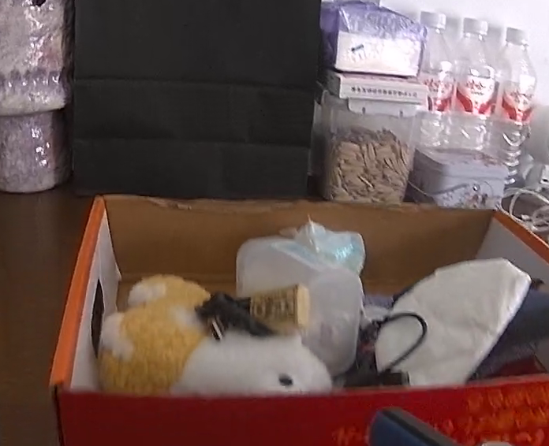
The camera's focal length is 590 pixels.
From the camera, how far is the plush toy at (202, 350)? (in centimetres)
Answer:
It's roughly 28.4 cm from the lens.
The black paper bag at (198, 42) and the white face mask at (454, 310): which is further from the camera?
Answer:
I'd go with the black paper bag.
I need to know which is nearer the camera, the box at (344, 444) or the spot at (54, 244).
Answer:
The box at (344, 444) is nearer.
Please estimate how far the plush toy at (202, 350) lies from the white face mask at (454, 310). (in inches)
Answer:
About 5.6 in apart.
